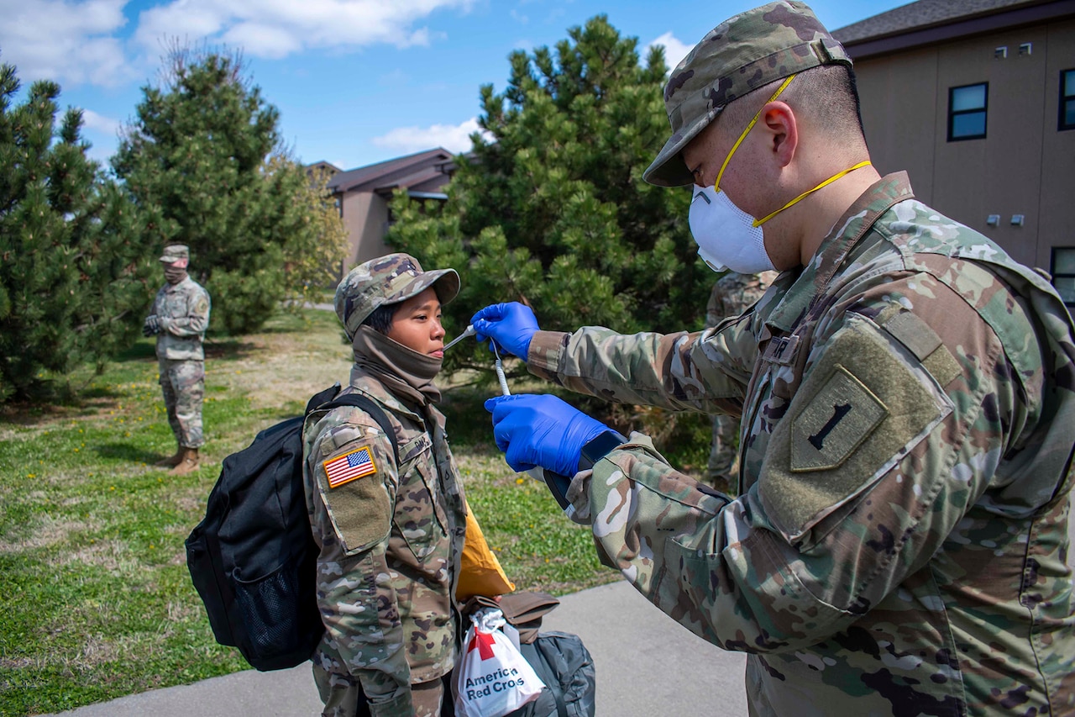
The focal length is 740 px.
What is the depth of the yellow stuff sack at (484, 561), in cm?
256.4
